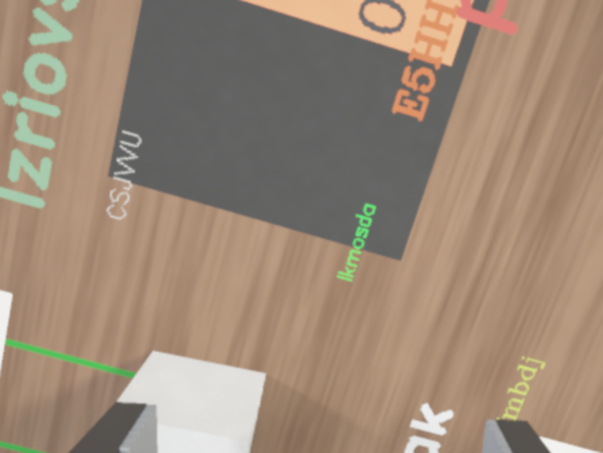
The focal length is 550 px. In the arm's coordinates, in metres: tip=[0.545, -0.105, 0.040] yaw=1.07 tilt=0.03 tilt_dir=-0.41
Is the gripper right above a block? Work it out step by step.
Block: pixel (197, 448)
Going straight down, the gripper lands at: (324, 343)
Gap right in the image ≈ -0.035 m
Gap up in the image ≈ -0.016 m
Image right, in the arm's axes = (cos(yaw), sin(yaw)) = (cos(1.07), sin(1.07)) = (0.480, 0.877)
Image up, in the arm's axes = (-sin(yaw), cos(yaw)) = (-0.877, 0.480)
Move = gap right × image right + gap up × image up = -0.035 × (0.480, 0.877) + (-0.016) × (-0.877, 0.480) = (-0.003, -0.038) m
New position = tip + move = (0.545, -0.105) + (-0.003, -0.038) = (0.542, -0.143) m
Distance to move = √((-0.003)² + (-0.038)²) = 0.038 m
Lined up (within 0.02 m)? 0.038 ≥ 0.02, so no
